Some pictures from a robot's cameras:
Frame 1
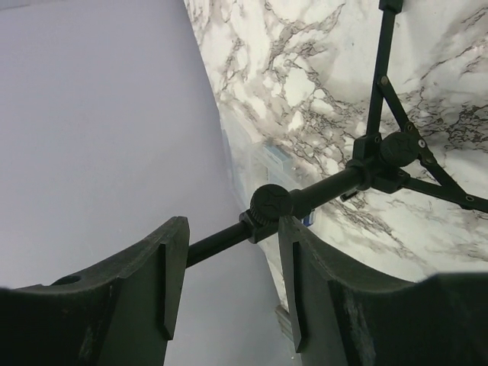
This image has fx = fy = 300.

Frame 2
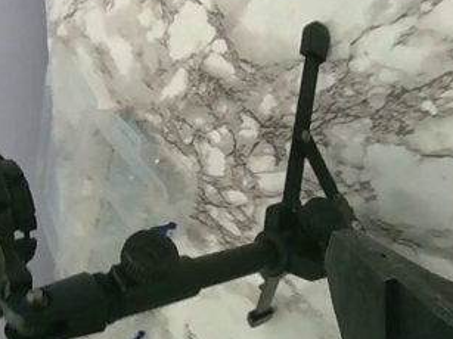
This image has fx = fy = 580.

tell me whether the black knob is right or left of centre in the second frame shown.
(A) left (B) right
(A)
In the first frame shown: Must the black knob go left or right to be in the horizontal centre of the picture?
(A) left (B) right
(A)
